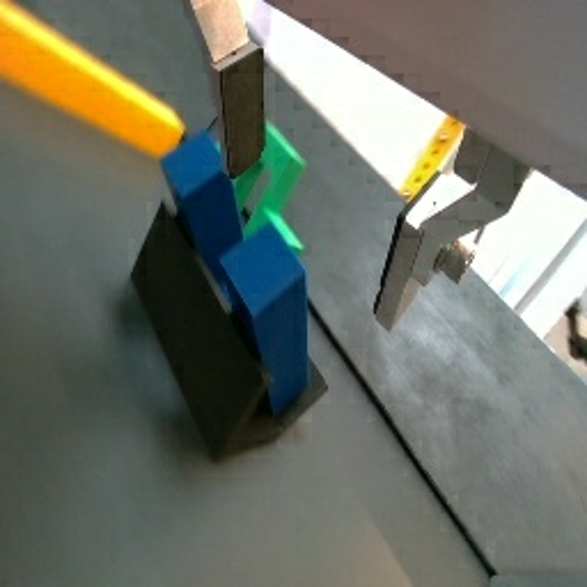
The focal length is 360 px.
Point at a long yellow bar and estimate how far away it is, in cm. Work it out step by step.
Pixel: (35, 58)
Endpoints: (64, 109), (97, 60)
Size in the image = sqrt((97 - 64)^2 + (109 - 60)^2) = 59 px
True size ≈ 5.4 cm
Distance = focal length * true size / size in the image = 360 * 5.4 / 59 = 32.9 cm
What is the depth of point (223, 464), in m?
0.20
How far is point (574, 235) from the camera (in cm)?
45.6
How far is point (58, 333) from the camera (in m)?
0.18
